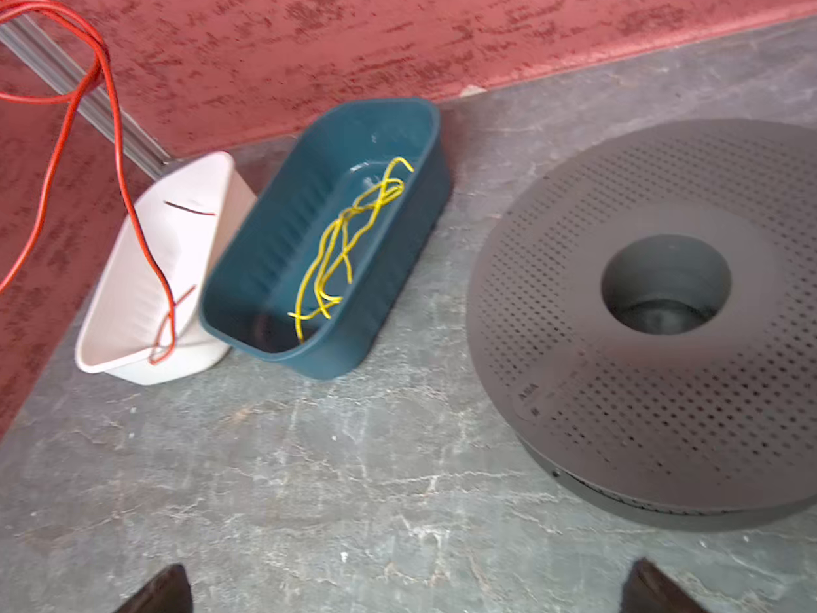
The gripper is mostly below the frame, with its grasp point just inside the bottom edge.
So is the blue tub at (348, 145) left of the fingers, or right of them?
Left.

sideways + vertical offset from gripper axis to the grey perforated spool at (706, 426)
Right: 128 millimeters; down: 24 millimeters.

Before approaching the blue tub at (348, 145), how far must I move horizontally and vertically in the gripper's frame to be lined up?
Left: 47 millimeters; up: 50 millimeters.

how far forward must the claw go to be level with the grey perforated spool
~85 millimeters.

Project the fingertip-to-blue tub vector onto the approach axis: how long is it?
~429 millimeters.

